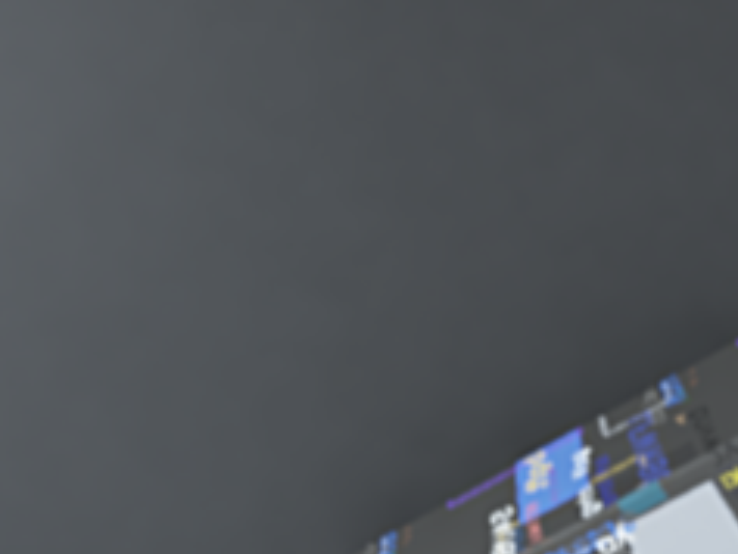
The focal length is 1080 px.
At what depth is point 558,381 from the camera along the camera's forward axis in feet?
0.66

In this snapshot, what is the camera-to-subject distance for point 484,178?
0.19 metres

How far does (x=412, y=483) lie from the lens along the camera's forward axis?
21.2cm

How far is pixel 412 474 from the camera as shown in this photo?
211 millimetres

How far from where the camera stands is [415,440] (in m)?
0.21

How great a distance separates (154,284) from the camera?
201mm

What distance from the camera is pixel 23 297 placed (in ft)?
0.67
